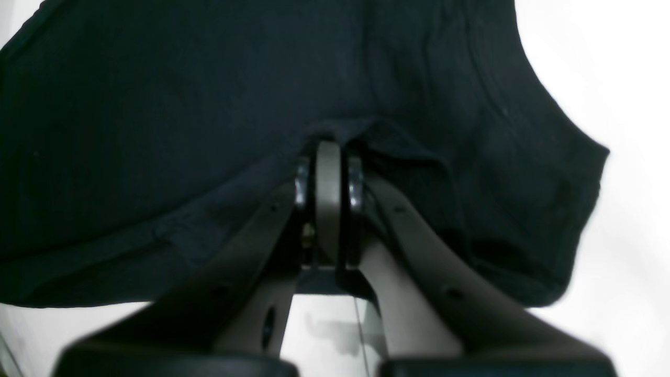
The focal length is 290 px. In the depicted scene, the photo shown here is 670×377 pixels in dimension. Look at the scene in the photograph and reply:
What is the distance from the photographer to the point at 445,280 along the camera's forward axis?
6.0 centimetres

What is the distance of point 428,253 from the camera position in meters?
0.07

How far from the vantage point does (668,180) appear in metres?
0.15

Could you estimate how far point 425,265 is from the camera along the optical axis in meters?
0.06

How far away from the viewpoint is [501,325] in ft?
0.17

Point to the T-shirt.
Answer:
(157, 131)

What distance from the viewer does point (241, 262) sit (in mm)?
66
